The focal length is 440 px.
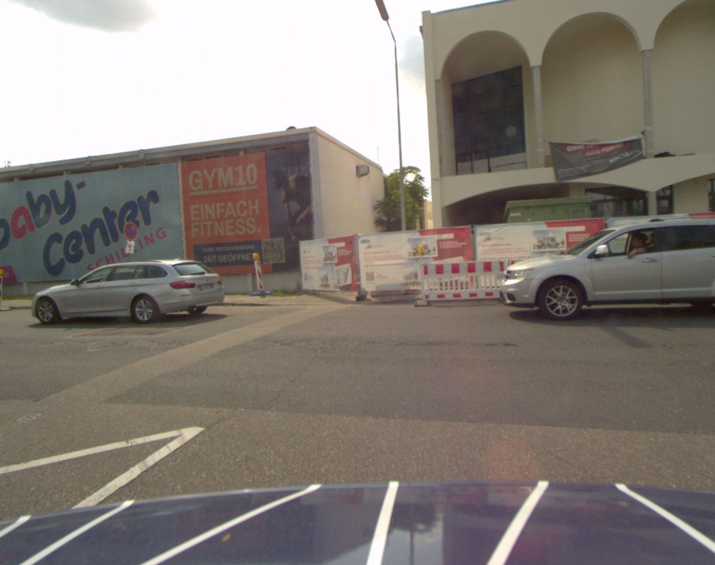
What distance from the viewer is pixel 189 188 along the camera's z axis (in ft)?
77.5

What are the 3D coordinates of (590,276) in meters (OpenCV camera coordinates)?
(3.95, -0.10, 7.14)

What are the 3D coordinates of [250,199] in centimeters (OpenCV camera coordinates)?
(-529, -421, 2259)

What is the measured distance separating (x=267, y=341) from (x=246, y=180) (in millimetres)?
16151

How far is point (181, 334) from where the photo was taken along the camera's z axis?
9.74 m

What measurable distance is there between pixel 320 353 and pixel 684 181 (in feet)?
56.1

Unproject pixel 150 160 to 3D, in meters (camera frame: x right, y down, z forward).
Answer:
(-10.74, -6.44, 23.93)

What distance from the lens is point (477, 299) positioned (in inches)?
428

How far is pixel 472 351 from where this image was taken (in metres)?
6.41

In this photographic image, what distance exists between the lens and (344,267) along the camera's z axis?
45.8 ft

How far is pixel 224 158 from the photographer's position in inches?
917

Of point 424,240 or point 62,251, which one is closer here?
point 424,240

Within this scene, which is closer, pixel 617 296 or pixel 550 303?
pixel 617 296

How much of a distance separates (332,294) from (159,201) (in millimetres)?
12517

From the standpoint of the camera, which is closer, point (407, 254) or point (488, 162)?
point (407, 254)

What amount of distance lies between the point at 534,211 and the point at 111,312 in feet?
38.8

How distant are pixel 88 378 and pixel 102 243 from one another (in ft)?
72.2

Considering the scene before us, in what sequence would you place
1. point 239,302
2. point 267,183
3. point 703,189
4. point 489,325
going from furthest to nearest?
1. point 267,183
2. point 703,189
3. point 239,302
4. point 489,325

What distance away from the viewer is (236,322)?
36.3 ft

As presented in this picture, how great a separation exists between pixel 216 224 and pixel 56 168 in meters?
10.6

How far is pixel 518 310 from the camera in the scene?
25.2 feet

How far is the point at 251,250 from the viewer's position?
2274 cm

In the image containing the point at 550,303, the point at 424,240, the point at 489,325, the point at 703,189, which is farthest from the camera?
the point at 703,189
